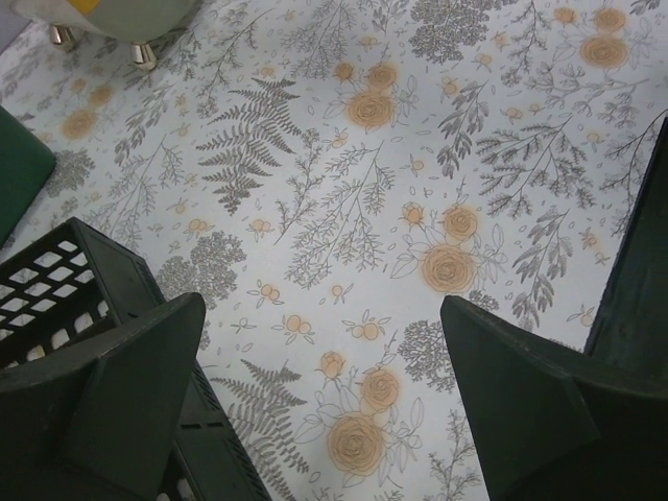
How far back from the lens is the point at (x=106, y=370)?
8.5 cm
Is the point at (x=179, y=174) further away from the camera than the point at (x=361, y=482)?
yes
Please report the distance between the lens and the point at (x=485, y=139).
35.8 cm
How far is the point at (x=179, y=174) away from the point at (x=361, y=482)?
30.9 cm
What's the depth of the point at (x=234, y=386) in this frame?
31.4 cm
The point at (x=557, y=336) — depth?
29.2 cm
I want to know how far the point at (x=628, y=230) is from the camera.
31.2 cm
